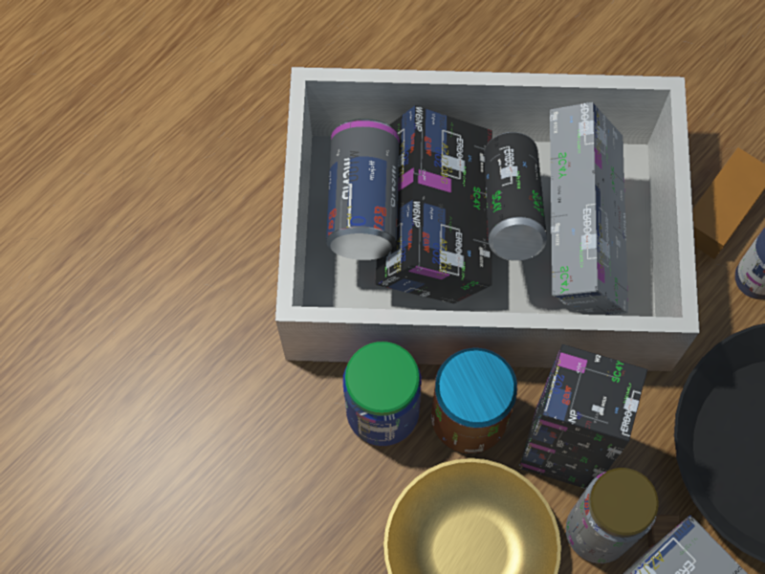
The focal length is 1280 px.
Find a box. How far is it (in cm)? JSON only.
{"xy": [439, 209], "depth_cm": 122.5}
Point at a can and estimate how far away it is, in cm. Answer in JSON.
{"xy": [362, 189], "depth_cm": 119.1}
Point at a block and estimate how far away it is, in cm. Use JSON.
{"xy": [727, 202], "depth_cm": 128.4}
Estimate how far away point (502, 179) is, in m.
1.197
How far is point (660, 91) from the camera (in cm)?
123.9
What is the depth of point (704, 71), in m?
1.379
